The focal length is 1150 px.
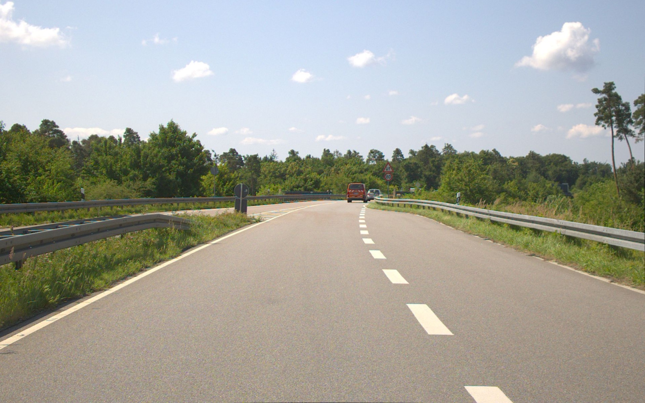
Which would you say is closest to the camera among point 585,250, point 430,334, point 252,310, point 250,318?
point 430,334

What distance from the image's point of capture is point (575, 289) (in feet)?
55.7

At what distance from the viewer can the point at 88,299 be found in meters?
14.7

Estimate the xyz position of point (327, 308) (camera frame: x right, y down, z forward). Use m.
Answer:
(0.08, 1.35, 14.05)

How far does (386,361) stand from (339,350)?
81 cm

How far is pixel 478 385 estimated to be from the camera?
879cm

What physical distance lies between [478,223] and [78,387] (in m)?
32.1

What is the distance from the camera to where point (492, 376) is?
364 inches

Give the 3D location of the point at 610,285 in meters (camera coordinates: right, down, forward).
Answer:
(4.48, 1.36, 17.79)

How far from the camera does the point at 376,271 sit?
19.8 meters

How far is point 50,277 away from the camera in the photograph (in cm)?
1485

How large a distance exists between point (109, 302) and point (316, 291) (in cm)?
304

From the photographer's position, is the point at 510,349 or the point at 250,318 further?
the point at 250,318

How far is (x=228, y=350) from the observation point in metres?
10.5

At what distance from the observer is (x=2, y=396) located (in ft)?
26.6

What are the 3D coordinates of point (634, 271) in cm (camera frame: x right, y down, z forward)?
(514, 120, 1885)

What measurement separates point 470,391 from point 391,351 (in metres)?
2.30

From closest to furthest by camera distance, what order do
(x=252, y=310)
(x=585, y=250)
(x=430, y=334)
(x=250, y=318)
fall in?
1. (x=430, y=334)
2. (x=250, y=318)
3. (x=252, y=310)
4. (x=585, y=250)

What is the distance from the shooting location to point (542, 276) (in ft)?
63.6

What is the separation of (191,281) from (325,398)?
31.6ft

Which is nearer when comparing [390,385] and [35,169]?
[390,385]

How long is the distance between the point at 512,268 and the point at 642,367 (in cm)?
1148

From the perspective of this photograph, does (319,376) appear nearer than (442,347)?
Yes
